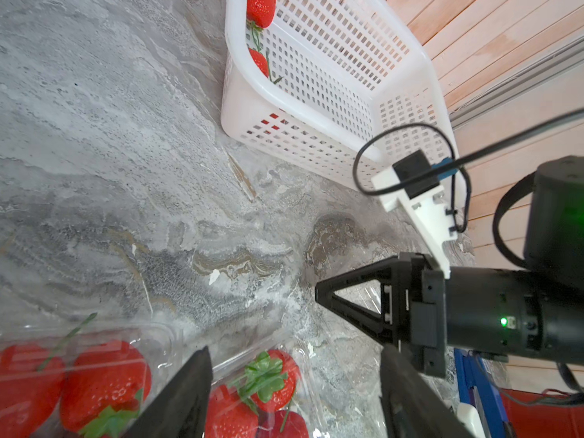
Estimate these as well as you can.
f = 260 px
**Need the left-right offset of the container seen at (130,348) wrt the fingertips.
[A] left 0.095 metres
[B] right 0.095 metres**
[A]

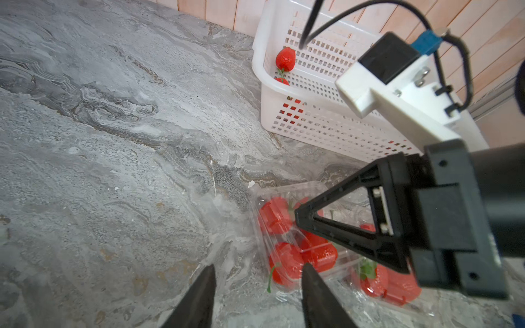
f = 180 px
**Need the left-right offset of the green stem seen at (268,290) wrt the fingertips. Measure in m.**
right 0.012 metres

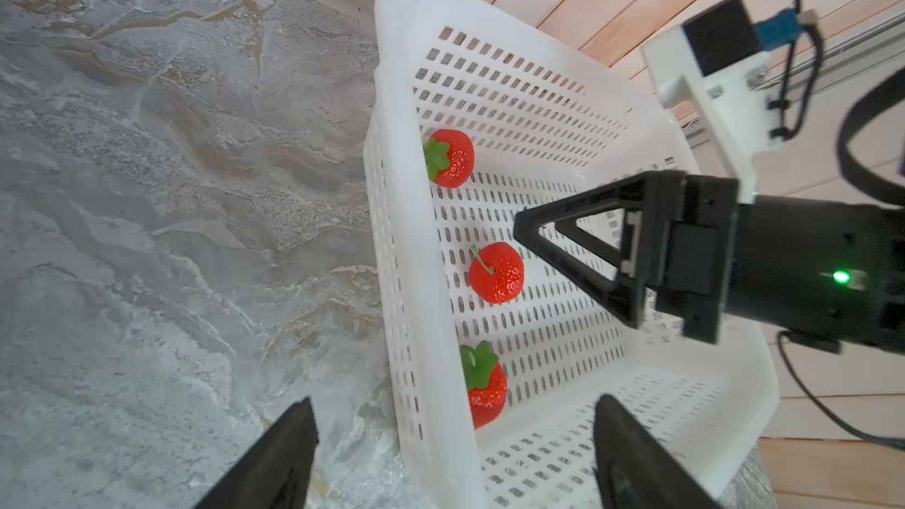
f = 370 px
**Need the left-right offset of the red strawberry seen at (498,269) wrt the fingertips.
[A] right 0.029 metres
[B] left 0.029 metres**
[A]

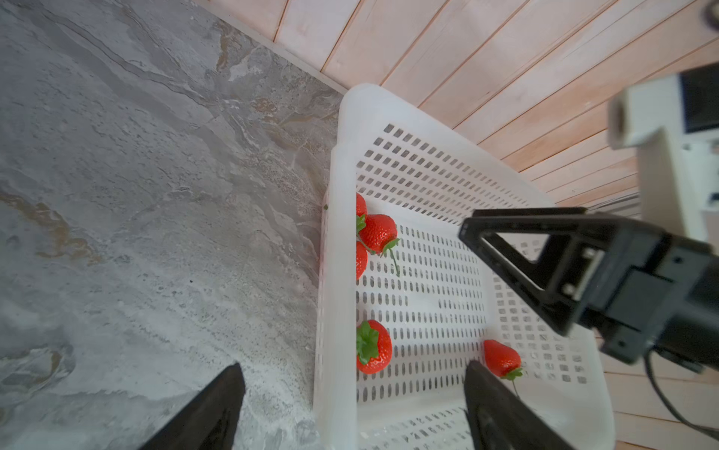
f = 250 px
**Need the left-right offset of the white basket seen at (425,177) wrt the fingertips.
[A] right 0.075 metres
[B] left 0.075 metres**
[A]

